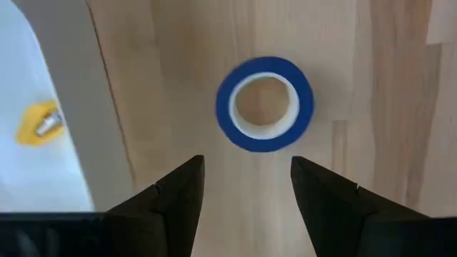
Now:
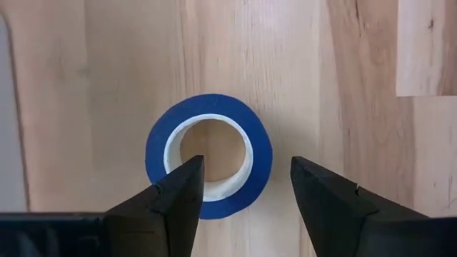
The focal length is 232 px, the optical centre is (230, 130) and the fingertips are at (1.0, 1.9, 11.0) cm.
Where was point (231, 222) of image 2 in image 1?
[278, 153]
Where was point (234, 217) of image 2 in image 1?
[281, 150]
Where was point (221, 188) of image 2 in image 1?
[272, 130]
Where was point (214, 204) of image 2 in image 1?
[267, 141]
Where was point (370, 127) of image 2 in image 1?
[397, 75]
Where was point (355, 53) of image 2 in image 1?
[390, 4]
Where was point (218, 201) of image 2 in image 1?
[270, 139]
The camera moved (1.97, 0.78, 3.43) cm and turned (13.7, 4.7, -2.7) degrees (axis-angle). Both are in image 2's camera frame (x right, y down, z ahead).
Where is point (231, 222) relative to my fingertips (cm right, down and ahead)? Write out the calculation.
In image 1: (278, 153)
Lens distortion: small
Without the rotation = (278, 153) rotated by (-13.7, -4.7, 2.7) degrees = (258, 213)
Parallax in x = 258 − 231 = 27 px
Pixels from centre = 258 − 230 = 28 px
Depth = (focal length × move right − pixels from centre × move ahead) / parallax = (232 × 1.97 − 28 × 3.43) / 27 = (457.04 − 96.04) / 27 = 361 / 27 = 13.4 cm
Right of the camera = (x − centre x) × depth / focal length = (231 − 230) × 13.4 / 232 = 0.1 cm
Down from the camera = (y − centre y) × depth / focal length = (222 − 130) × 13.4 / 232 = 5.3 cm
Offset = (right, down, depth) − fingertips = (0.1, 5.3, 13.4) − (1.0, 1.9, 11.0) = (-0.9, 3.4, 2.4) cm
Would closing now pinch that exact spot? no
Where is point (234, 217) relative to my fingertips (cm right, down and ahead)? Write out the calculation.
In image 1: (281, 150)
Lens distortion: small
Without the rotation = (281, 150) rotated by (-13.7, -4.7, 2.7) degrees = (261, 210)
Parallax in x = 261 − 234 = 27 px
Pixels from centre = 261 − 230 = 31 px
Depth = (focal length × move right − pixels from centre × move ahead) / parallax = (232 × 1.97 − 31 × 3.43) / 27 = (457.04 − 106.33) / 27 = 350.71 / 27 = 13.0 cm
Right of the camera = (x − centre x) × depth / focal length = (234 − 230) × 13.0 / 232 = 0.2 cm
Down from the camera = (y − centre y) × depth / focal length = (217 − 130) × 13.0 / 232 = 4.9 cm
Offset = (right, down, depth) − fingertips = (0.2, 4.9, 13.0) − (1.0, 1.9, 11.0) = (-0.8, 3.0, 2.0) cm
Would closing now pinch that exact spot? no
